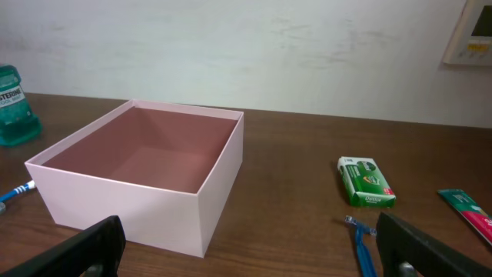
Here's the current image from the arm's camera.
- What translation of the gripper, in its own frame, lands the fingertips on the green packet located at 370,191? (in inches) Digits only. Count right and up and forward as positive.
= [6.6, -5.3, 8.0]
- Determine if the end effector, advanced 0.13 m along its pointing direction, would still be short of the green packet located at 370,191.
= yes
